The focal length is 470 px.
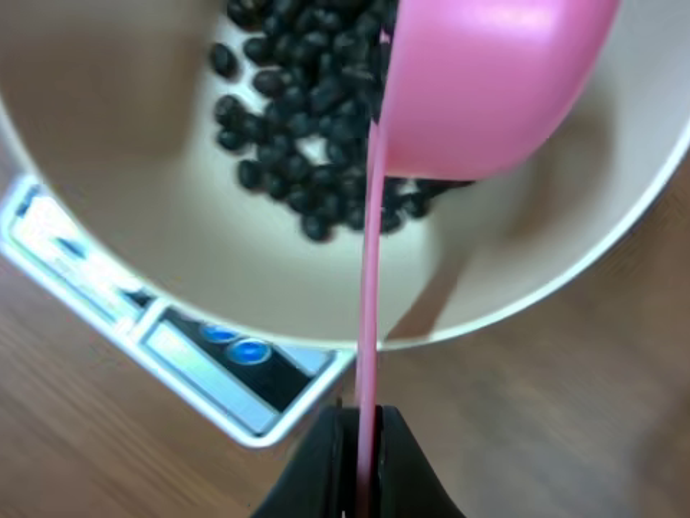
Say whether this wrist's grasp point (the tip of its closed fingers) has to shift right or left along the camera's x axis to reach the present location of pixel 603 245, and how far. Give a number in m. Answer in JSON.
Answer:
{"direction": "right", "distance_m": 0.055}

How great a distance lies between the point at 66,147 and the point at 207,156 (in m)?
0.051

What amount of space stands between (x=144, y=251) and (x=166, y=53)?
0.075 m

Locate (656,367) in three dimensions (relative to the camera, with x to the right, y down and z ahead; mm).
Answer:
(142, 50, 207)

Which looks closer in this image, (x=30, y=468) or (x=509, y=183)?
(x=509, y=183)

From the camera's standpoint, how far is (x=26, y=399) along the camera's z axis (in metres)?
0.225

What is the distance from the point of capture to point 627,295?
0.203m

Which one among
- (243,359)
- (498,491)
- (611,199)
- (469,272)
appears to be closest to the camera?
(611,199)

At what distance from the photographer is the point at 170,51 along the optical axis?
156mm

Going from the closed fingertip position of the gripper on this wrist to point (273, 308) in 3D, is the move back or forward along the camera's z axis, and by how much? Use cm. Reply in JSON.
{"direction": "forward", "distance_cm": 2.6}

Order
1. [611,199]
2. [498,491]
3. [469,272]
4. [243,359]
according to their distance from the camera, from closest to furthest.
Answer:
[611,199], [469,272], [243,359], [498,491]

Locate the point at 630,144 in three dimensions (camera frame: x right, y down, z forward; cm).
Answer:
(7.0, -2.8, 11.1)

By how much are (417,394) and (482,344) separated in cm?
3.8

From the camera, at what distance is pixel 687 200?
7.75 inches

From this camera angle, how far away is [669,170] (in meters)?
0.099

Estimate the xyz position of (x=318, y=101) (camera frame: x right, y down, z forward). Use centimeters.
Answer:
(-0.9, -5.4, 16.0)

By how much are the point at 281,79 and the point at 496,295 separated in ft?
0.349

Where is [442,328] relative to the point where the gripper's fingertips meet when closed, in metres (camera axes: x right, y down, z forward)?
(0.020, -0.018, 0.013)

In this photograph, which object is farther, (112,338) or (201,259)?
(112,338)

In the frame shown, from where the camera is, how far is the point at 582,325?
20.6 centimetres

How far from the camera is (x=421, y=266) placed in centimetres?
14.4

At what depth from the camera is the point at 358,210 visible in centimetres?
16.3

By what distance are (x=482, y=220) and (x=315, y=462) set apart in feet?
0.328

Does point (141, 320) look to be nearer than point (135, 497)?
Yes

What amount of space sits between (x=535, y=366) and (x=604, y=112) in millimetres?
125

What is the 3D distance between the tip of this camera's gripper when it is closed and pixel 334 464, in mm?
27

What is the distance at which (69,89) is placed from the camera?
0.412 feet
